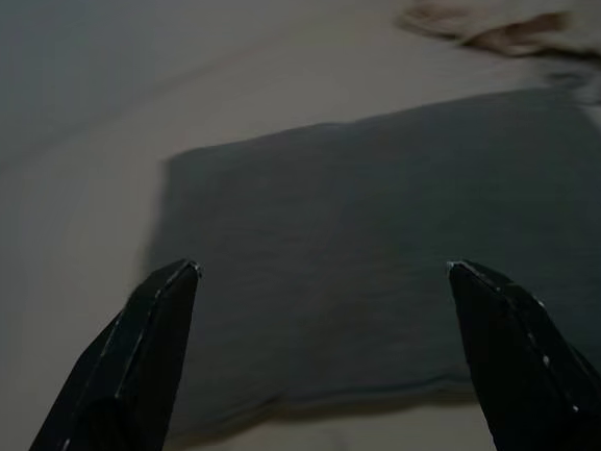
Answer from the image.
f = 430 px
> Report the depth value at the spot at (254, 393). Give it in centimeters.
24.5 centimeters
> Report the depth value at the spot at (573, 403). Give it in centimeters.
6.6 centimeters
> Report the depth value at the spot at (474, 299). Give it in centimeters.
9.8 centimeters
> Report the depth value at the spot at (254, 419). Give it in centimeters.
24.7 centimeters
> Report the depth value at the spot at (286, 391). Give it in centimeters.
24.5 centimeters
> Report the depth value at the spot at (134, 368). Give it in centimeters.
7.0 centimeters
> depth of the spot at (495, 375)
Give it in centimeters.
8.9 centimeters
